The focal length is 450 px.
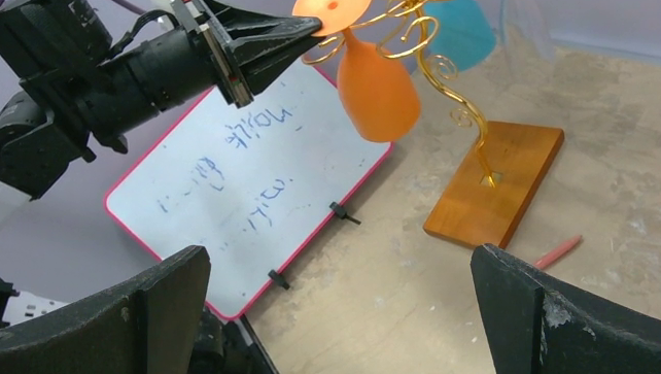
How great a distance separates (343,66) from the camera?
0.440m

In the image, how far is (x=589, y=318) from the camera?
81 millimetres

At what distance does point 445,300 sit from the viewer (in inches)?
22.93

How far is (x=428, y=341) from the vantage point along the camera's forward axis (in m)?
0.561

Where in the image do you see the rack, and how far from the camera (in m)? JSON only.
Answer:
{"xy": [496, 183], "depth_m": 0.624}

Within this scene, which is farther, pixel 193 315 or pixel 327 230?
pixel 327 230

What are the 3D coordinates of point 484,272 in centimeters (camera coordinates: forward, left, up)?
(13.6, -4.8, -2.6)

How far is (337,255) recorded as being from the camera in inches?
28.94

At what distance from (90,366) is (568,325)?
0.296ft

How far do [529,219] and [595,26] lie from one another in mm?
352

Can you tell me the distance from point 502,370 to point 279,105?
2.256ft

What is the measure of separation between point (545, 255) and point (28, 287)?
82.4 cm

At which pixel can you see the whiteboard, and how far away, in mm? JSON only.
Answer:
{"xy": [239, 183], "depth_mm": 750}

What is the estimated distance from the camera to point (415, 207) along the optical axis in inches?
27.84

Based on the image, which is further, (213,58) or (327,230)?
(327,230)

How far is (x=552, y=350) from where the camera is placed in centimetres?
9.1

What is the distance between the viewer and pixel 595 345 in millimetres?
75

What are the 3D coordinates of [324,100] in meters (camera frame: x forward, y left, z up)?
(0.773, 0.009, 0.147)

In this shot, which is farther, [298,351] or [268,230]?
[268,230]

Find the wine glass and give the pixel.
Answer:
(375, 91)
